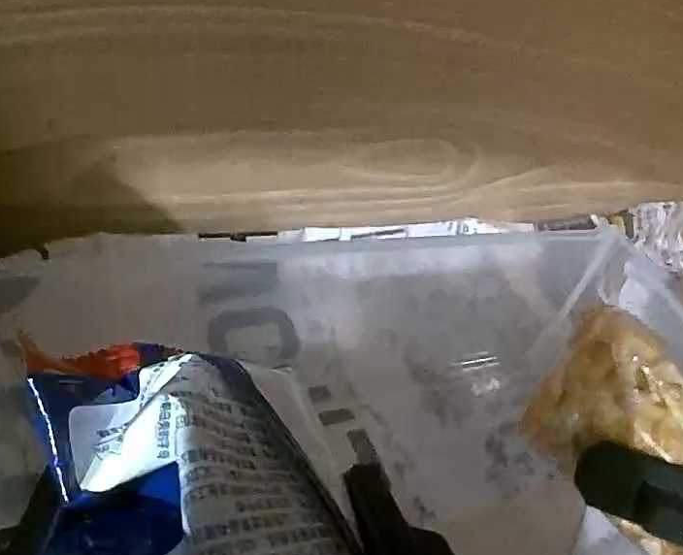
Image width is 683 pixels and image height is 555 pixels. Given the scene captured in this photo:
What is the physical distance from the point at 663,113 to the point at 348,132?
0.766 ft

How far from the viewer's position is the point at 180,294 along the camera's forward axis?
25.0 cm

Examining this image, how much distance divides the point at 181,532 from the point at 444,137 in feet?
0.825

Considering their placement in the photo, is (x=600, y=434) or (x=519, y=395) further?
(x=519, y=395)

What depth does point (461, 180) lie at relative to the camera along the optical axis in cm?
31.9

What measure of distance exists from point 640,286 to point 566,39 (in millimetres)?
131

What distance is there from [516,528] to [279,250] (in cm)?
16.3

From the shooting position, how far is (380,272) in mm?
308

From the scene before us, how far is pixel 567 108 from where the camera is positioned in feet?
1.023

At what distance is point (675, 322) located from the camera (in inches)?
8.55

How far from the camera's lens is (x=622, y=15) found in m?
0.278

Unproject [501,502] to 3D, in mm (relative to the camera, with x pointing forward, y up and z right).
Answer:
(219, -86, 66)

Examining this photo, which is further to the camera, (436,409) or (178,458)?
(436,409)

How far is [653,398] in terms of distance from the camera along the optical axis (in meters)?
0.144

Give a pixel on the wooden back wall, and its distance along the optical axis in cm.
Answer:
(263,41), 21.8 cm

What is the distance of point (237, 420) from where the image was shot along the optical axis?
96mm

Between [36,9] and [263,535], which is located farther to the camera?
[36,9]

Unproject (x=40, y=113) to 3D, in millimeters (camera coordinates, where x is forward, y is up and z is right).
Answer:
(197, 64, -109)

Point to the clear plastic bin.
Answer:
(555,271)
